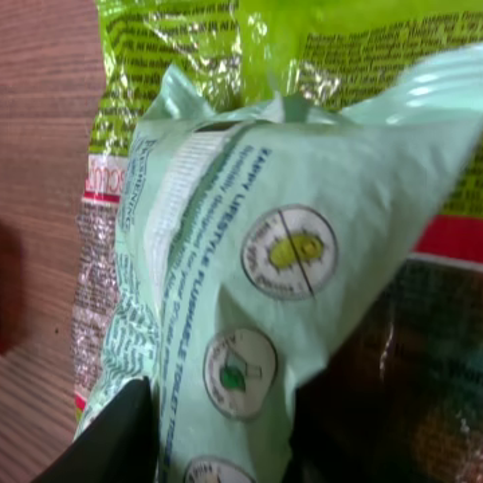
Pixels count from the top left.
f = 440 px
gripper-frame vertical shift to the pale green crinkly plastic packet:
4.9cm up
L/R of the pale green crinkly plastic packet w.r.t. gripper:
Right
